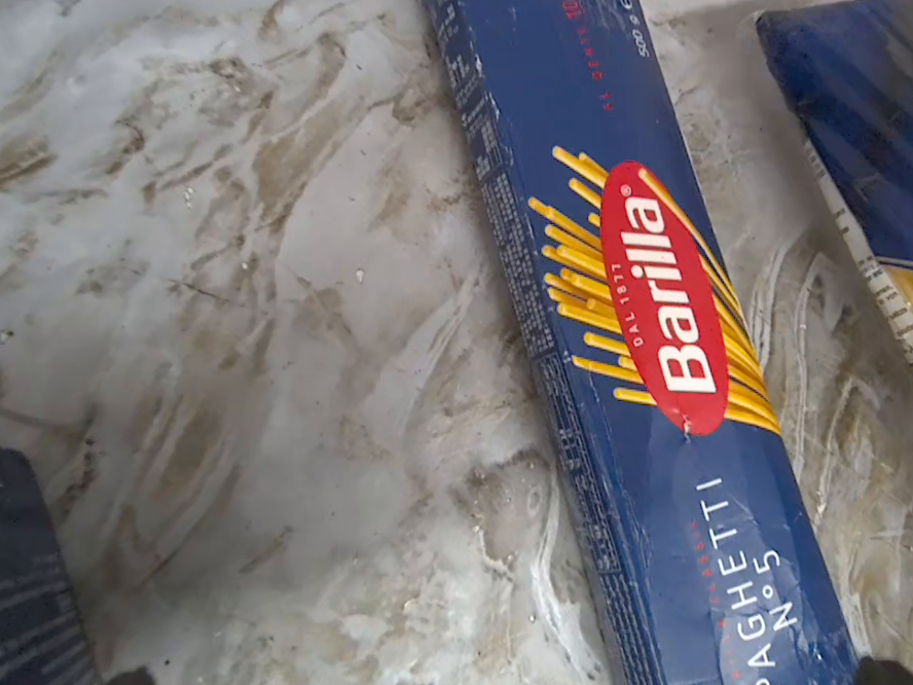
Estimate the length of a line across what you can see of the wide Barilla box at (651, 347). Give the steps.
Actual size: about 6.8 cm
Opposite edges: (537, 379), (742, 322)
Size in pixels = sqrt((742 - 537)^2 + (379 - 322)^2) = 213 px
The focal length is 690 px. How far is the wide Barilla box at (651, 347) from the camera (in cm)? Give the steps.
Depth = focal length * actual size / size in pixels = 690 * 6.8 / 213 = 22.0 cm
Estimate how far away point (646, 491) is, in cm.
20.3
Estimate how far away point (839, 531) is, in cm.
25.9
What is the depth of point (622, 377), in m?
0.21
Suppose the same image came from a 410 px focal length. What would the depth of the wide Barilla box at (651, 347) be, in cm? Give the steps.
Depth = focal length * actual size / size in pixels = 410 * 6.8 / 213 = 13.1 cm
